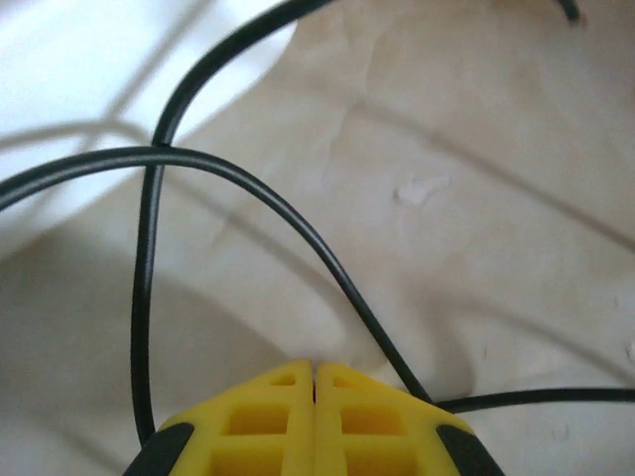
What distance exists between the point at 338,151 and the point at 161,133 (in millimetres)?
48

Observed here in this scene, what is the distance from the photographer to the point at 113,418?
9.3cm

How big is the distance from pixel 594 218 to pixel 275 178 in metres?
0.089

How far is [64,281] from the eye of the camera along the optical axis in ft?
0.323

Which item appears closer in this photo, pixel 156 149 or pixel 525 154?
pixel 156 149

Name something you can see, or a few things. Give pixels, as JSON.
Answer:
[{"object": "raised black cable", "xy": [299, 223]}]

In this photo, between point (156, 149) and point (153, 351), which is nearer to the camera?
point (156, 149)

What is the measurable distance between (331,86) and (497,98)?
0.160 feet

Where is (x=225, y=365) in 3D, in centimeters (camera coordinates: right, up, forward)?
(-2.1, -3.1, 9.6)

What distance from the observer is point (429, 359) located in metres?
0.098

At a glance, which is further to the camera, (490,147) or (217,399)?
(490,147)

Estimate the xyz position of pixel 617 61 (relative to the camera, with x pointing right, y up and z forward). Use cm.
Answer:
(9.3, 5.4, 11.7)

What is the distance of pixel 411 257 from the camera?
103mm

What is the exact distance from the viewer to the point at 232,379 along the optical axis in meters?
0.096

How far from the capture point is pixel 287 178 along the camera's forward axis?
0.106 metres

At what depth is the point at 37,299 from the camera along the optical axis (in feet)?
0.319

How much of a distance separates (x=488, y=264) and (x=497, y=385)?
31 millimetres

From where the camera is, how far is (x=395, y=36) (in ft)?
0.379
